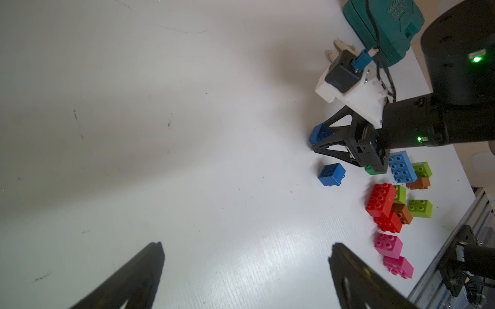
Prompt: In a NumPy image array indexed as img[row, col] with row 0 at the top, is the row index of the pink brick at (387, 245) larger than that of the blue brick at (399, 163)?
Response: yes

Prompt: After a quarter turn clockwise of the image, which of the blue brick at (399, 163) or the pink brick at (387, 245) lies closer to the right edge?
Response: the blue brick

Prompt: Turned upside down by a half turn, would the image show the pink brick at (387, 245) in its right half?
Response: no

